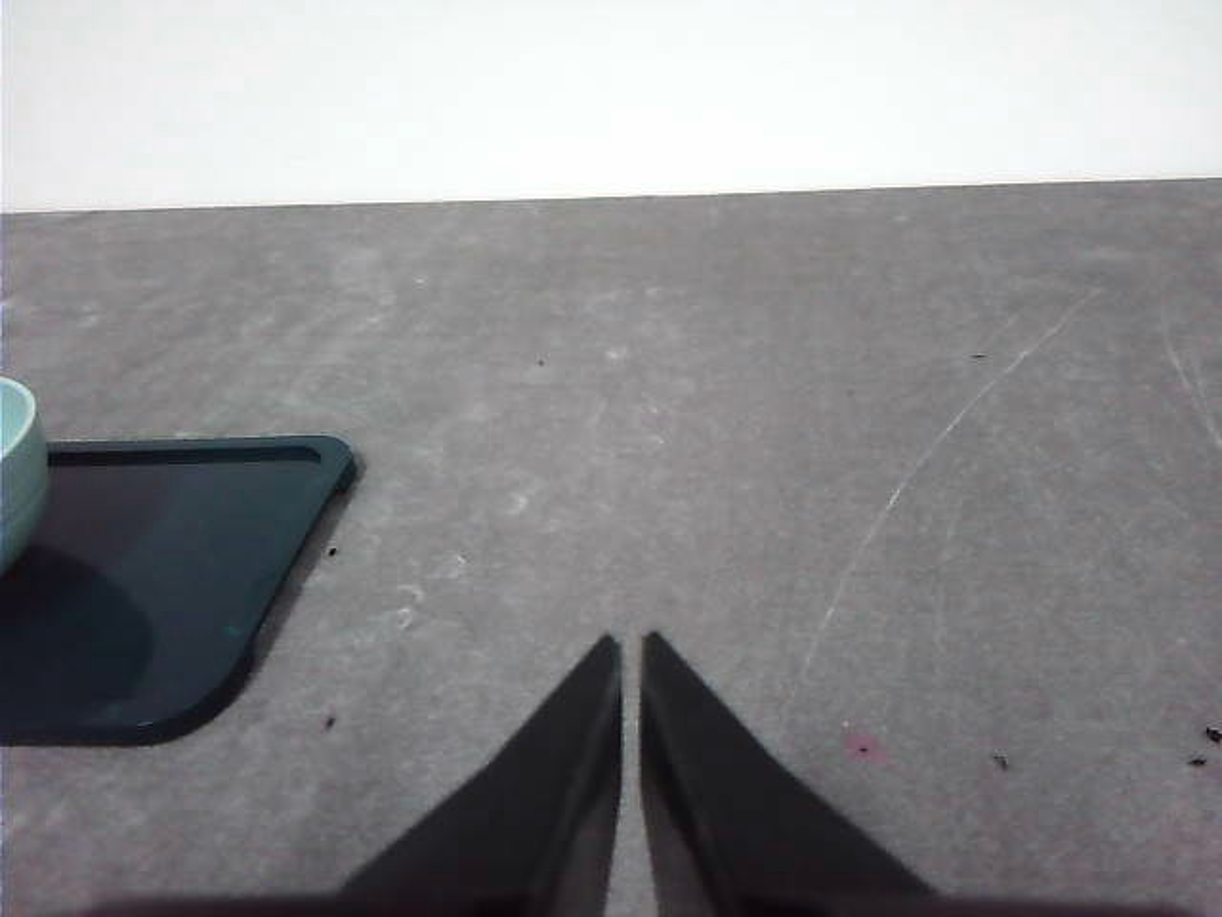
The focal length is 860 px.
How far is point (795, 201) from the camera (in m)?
0.656
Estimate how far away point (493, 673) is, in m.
0.275
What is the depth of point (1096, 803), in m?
0.228
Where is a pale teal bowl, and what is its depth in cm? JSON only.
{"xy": [23, 447], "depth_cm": 29.5}
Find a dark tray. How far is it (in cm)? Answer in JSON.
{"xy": [155, 564], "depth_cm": 32.4}
